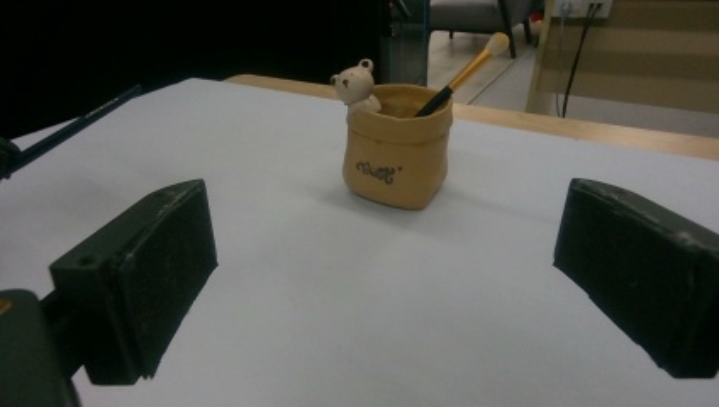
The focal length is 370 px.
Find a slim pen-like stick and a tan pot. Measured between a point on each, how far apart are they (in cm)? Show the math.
Slim pen-like stick: at (497, 43), depth ≈ 24.5 cm
Tan pot: at (395, 155), depth ≈ 26.0 cm
Offset in the image plane ≈ 9.9 cm
Depth offset = 26.0 − 24.5 = 1.5 cm
Total distance = √(offset in the image plane² + depth offset²) = √(9.9² + 1.5²) = 10.0 cm
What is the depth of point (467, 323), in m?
0.201
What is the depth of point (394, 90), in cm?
29.9
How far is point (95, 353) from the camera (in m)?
0.061
